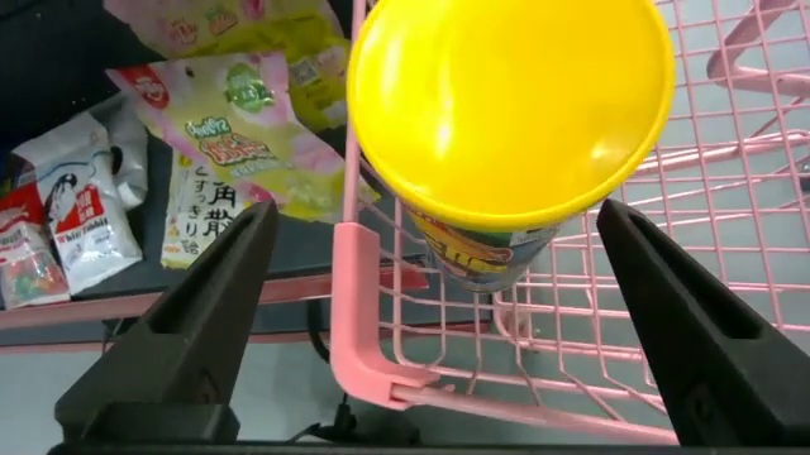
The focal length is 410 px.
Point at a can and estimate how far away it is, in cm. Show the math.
Location: (508, 114)
Endpoints: (361, 145), (653, 145)
Size in pixels = 653 − 361 = 292 px
Actual size ≈ 5.8 cm
Distance from the camera = focal length × actual size / size in pixels = 410 × 5.8 / 292 = 8.1 cm
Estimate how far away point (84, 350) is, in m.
1.168
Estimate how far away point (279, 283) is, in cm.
47.1
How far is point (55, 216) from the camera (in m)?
0.554
